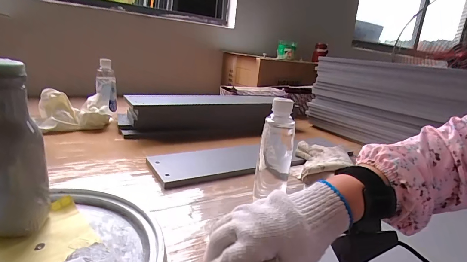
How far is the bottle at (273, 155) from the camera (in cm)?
47.3
